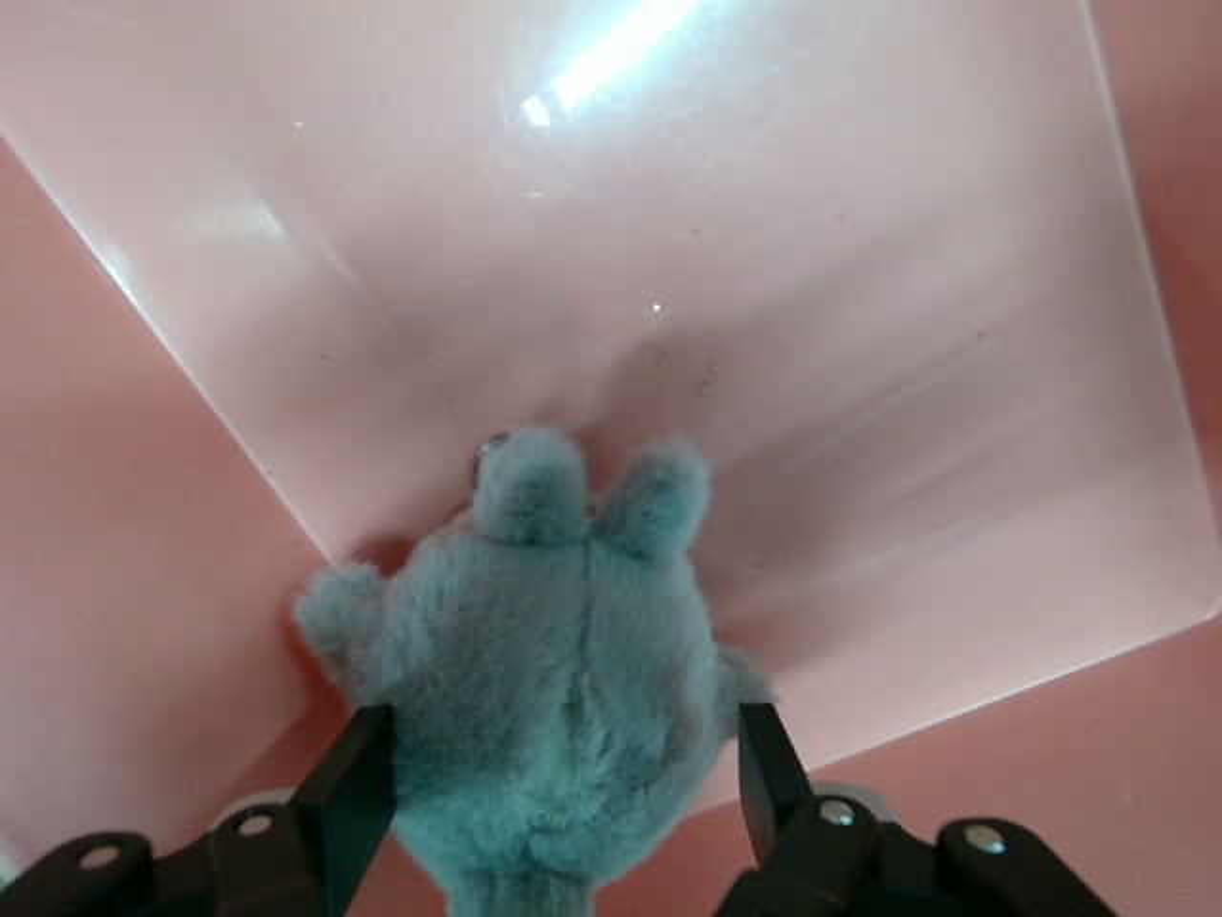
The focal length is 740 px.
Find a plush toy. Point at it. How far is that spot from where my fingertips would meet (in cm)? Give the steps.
Where the fingertips would meet: at (567, 730), depth ≈ 16.4 cm
Plush toy: at (554, 673), depth ≈ 14.5 cm
Forward = object depth − fingertip depth = 14.5 − 16.4 = -1.9 cm
Right of the fingertips ≈ -0.1 cm
Down from the fingertips ≈ -1.8 cm
Total distance = √(forward² + right² + down²) = √((-1.9)² + (-0.1)² + (-1.8)²) = 2.6 cm
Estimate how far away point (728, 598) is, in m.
0.206
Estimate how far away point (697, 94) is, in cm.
15.8
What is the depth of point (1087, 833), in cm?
18.1
